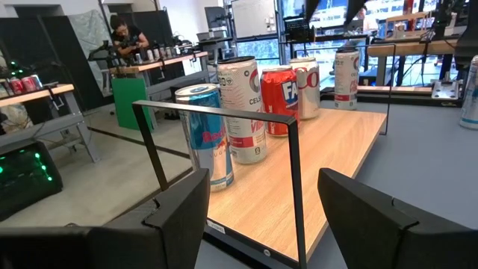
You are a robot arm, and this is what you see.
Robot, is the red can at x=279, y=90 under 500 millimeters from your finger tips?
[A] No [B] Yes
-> [B]
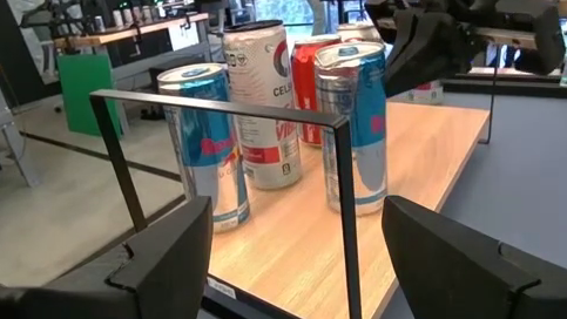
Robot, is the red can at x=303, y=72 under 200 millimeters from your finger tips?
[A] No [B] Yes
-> [A]
